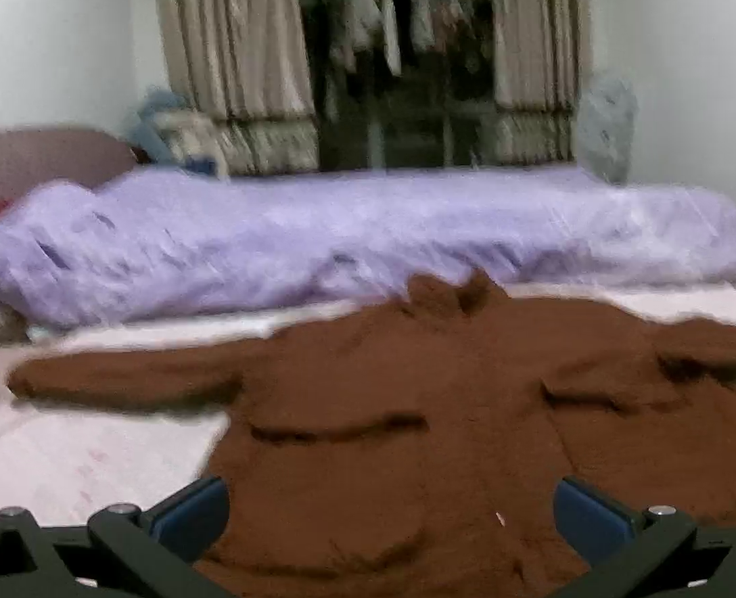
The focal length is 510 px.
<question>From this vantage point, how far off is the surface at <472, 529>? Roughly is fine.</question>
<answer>around 366 millimetres</answer>
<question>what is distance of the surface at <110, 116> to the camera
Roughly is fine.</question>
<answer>around 2449 millimetres</answer>
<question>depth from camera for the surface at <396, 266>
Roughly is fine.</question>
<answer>around 935 millimetres</answer>
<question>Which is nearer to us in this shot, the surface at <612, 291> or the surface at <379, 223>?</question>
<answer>the surface at <612, 291></answer>
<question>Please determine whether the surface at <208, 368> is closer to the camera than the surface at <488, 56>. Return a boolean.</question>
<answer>true</answer>
